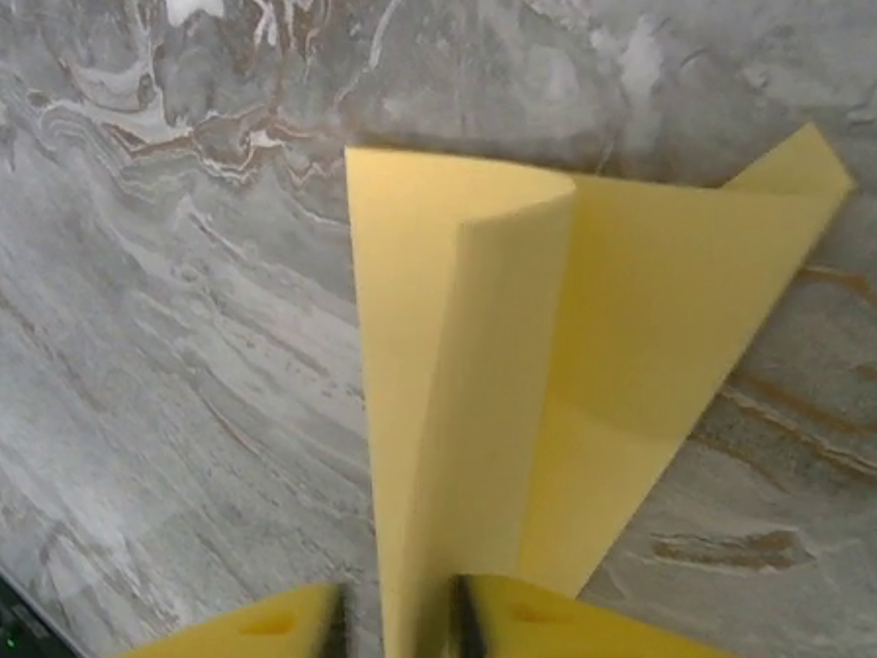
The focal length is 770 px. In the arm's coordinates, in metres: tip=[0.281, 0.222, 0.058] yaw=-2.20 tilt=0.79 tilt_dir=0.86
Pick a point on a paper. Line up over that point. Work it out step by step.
Paper: at (556, 324)
Where the gripper would land: (464, 570)
Error right in the image ≈ -0.004 m
Error up in the image ≈ 0.026 m
Image right, in the arm's axes = (cos(yaw), sin(yaw)) = (cos(-2.20), sin(-2.20)) = (-0.589, -0.808)
Image up, in the arm's axes = (-sin(yaw), cos(yaw)) = (0.808, -0.589)
Move = error right * image right + error up * image up = -0.004 * (-0.589, -0.808) + 0.026 * (0.808, -0.589) = (0.023, -0.012) m
Target = tip + move = (0.281, 0.222) + (0.023, -0.012) = (0.304, 0.210) m
Distance to move = sqrt(0.023^2 + (-0.012)^2) = 0.026 m
Lined up to begin with (within 0.02 m)? 0.026 >= 0.02, so no
